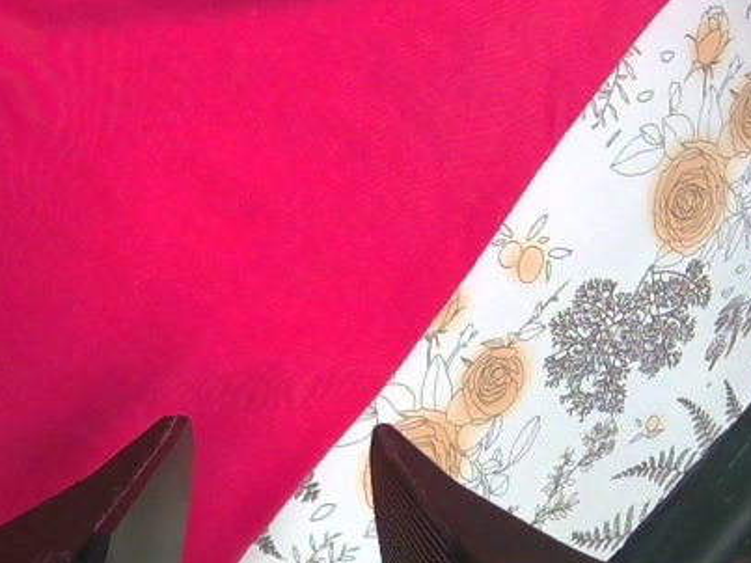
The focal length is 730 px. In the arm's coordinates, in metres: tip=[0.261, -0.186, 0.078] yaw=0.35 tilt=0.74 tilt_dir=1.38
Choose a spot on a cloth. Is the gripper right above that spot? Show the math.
Cloth: pixel (69, 168)
Going straight down, the gripper lands at: (182, 359)
Offset right in the picture ≈ -0.028 m
Offset up in the picture ≈ 0.053 m
Picture right, in the arm's axes = (cos(yaw), sin(yaw)) = (cos(0.35), sin(0.35)) = (0.939, 0.343)
Picture up, in the arm's axes = (-sin(yaw), cos(yaw)) = (-0.343, 0.939)
Move = offset right · picture right + offset up · picture up = -0.028 · (0.939, 0.343) + 0.053 · (-0.343, 0.939) = (-0.044, 0.040) m
Goal = tip + move = (0.261, -0.186) + (-0.044, 0.040) = (0.217, -0.146) m
Distance to move = √((-0.044)² + 0.040²) = 0.059 m
Lined up (within 0.02 m)? 0.059 ≥ 0.02, so no
